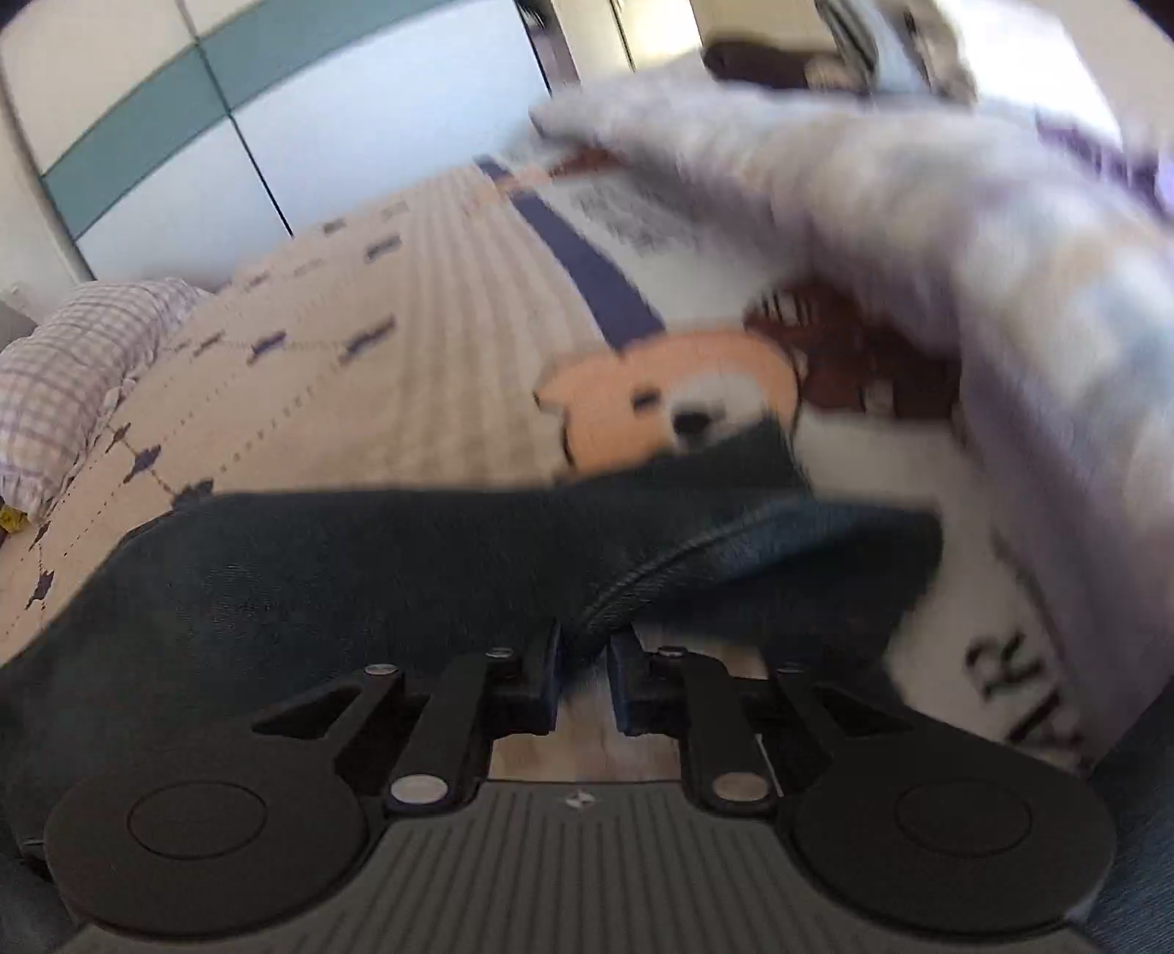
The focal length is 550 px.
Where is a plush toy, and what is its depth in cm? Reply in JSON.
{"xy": [670, 392], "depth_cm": 24.5}
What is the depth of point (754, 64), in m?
0.36
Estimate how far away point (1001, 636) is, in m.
0.12
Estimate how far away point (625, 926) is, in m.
0.04
